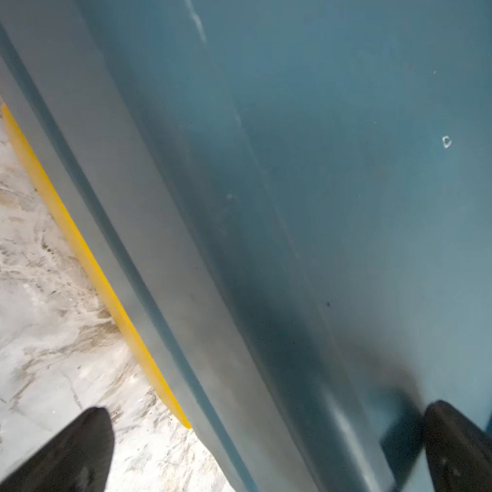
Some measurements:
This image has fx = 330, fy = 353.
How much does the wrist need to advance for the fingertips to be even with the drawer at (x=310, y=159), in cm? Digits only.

1.0

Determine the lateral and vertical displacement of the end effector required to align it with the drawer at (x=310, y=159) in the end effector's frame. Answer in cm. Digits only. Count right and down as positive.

(1.0, -6.9)

